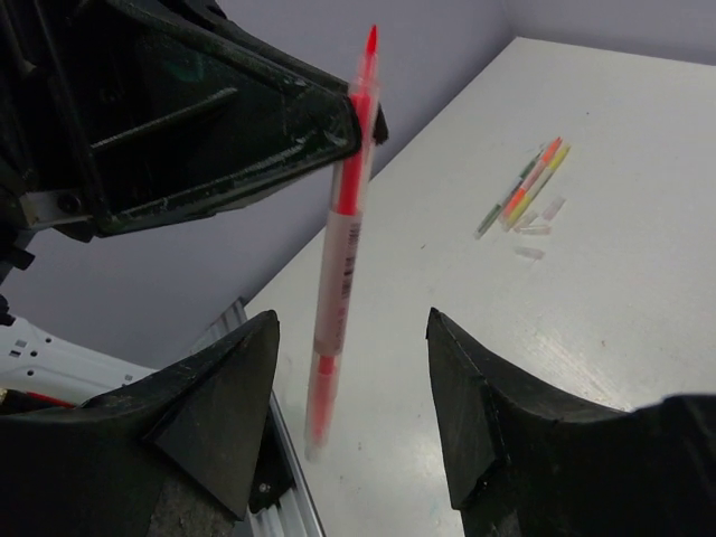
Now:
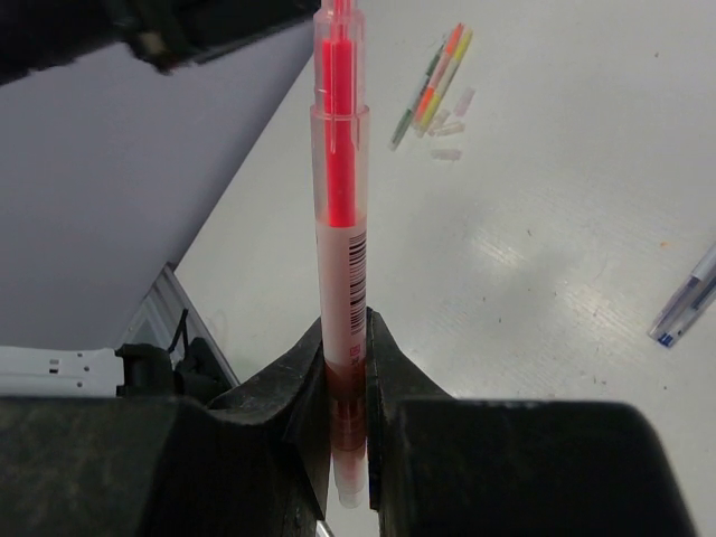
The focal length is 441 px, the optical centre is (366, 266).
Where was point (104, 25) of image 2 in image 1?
moved
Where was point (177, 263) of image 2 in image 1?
[248, 300]
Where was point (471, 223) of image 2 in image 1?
[545, 322]
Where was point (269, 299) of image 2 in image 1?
hidden
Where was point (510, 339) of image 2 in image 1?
hidden
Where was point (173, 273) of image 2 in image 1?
[243, 307]
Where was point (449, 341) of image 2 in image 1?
hidden
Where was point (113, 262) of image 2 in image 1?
[194, 287]
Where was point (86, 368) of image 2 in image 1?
moved
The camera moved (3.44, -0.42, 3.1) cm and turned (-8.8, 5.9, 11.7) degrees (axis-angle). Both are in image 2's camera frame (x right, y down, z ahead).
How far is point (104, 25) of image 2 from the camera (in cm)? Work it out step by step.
Match in image 1: it moved, so can't triangulate
Depth by eye ≈ 21.6 cm
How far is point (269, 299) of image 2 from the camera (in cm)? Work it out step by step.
Match in image 1: hidden, so can't triangulate
Depth by eye ≈ 60.7 cm
